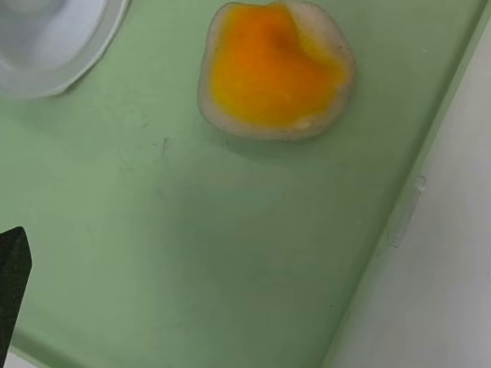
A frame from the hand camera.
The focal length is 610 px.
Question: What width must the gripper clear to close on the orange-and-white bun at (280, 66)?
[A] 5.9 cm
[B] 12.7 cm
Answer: A

